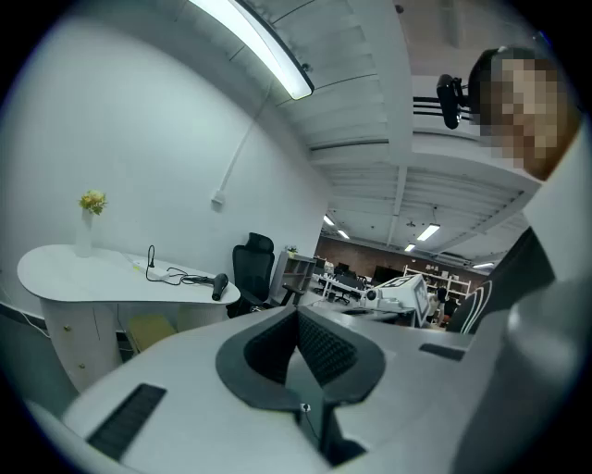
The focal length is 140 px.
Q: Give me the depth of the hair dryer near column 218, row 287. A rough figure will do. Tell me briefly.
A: The depth is 68 cm.
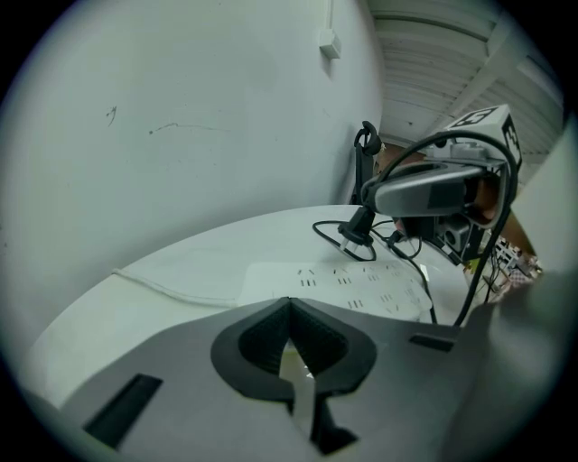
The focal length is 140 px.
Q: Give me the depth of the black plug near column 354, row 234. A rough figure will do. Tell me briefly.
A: The depth is 11 cm.
